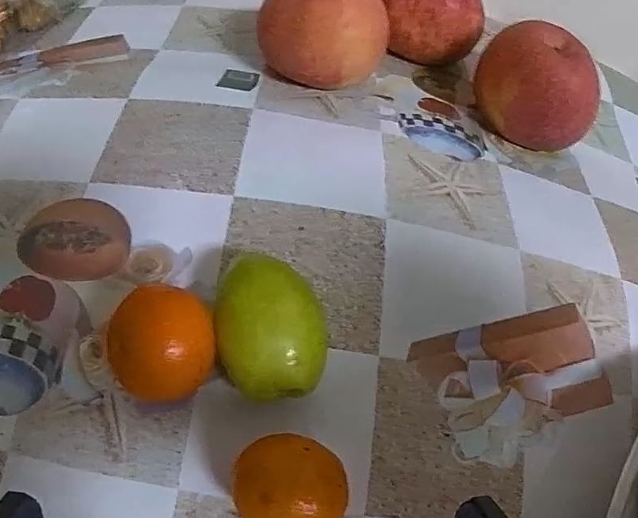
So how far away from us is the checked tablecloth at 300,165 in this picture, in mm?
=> Approx. 227 millimetres
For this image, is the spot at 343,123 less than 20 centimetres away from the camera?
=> Nope
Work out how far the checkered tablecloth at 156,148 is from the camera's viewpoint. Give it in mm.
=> Approx. 222 millimetres
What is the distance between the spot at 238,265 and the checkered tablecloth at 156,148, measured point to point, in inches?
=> Approx. 3.6 inches
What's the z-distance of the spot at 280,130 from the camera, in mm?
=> Approx. 240 millimetres
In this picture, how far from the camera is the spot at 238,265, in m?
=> Approx. 0.167 metres
